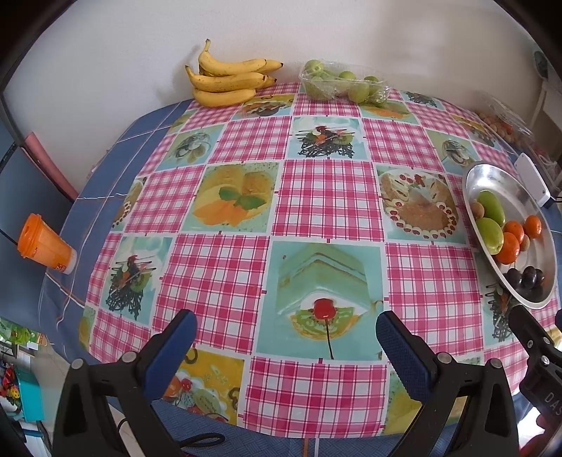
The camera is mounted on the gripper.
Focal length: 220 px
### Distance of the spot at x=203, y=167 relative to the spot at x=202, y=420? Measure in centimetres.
33.0

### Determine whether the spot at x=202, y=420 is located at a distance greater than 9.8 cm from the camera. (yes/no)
yes

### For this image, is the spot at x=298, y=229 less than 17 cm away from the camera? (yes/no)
no

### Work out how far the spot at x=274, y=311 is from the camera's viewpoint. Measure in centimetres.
19.3

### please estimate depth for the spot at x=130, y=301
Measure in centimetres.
21.4

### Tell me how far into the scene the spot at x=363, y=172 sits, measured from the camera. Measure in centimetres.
25.5

